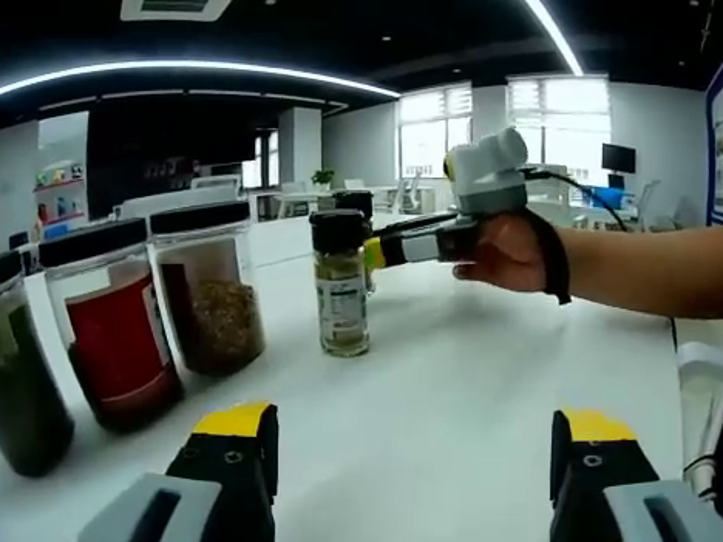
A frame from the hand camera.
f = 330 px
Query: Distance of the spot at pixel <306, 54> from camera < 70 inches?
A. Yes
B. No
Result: B.
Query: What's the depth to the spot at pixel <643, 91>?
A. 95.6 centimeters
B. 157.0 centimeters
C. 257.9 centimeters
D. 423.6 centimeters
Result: C.
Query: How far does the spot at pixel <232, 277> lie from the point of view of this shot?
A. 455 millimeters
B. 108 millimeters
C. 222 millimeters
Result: C.
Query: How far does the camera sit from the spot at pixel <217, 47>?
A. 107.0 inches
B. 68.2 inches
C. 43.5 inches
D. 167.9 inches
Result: A.
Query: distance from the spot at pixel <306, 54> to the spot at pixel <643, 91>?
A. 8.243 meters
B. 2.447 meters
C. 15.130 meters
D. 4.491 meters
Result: D.
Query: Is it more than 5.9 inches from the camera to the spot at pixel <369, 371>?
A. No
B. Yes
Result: B.
